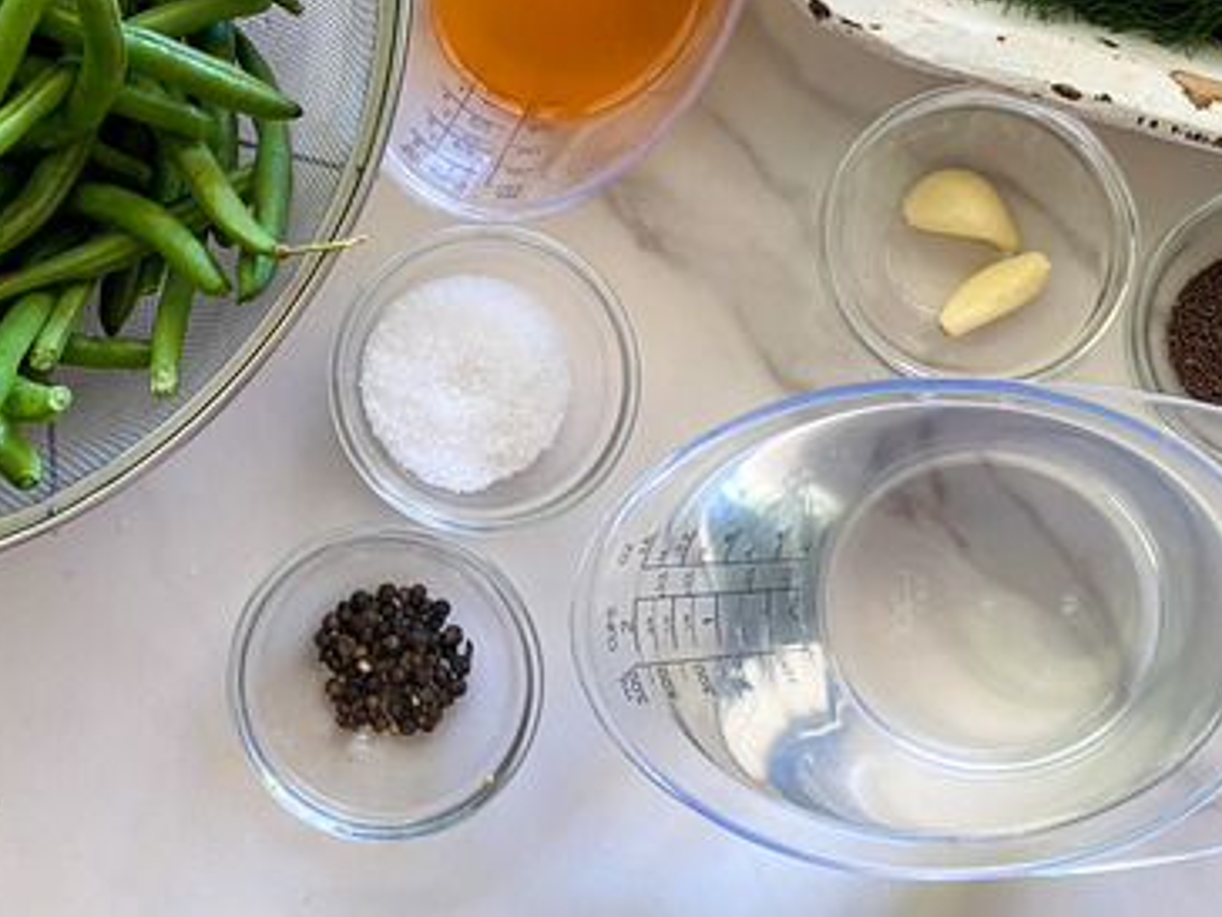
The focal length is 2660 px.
**Tell me how far into the scene the glass bowl with salt seen at column 485, row 377 sits, measured from the camera. In cm, please.**
55.7

**Find the distance between the glass measuring cup seen at column 1012, row 629 and the camera. In cm, please.**
54.1

**Compute the depth of the small glass bowl seen at column 934, row 267 in camera coordinates. In cm, please.**
57.0

**Could you tell me how far apart the glass bowl with salt seen at column 485, row 377 and the surface at column 1082, row 293 really are in cm?**
12.9

**How far from the glass measuring cup seen at column 1012, row 629 is the small glass bowl seen at column 934, row 267 in cm?**
7.9

